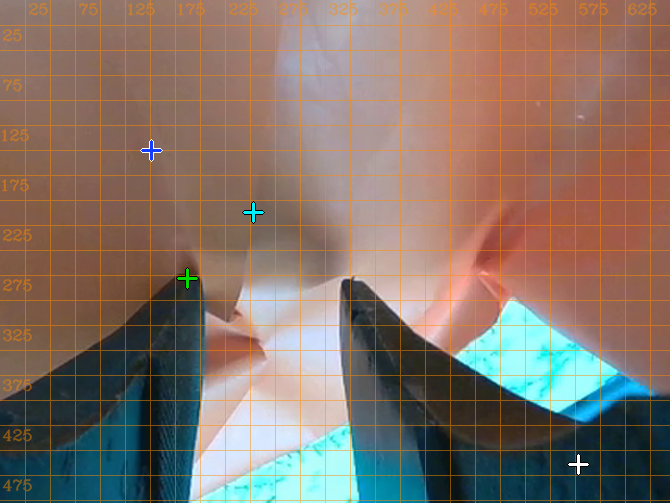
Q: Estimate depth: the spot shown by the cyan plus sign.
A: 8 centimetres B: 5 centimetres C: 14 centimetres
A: C
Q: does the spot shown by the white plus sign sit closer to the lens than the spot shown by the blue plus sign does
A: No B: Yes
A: B
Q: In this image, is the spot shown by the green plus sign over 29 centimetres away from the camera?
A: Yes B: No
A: B
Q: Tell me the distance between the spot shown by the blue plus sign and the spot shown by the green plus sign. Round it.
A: 3 centimetres
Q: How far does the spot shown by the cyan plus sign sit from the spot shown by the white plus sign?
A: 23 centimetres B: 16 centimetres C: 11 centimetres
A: C
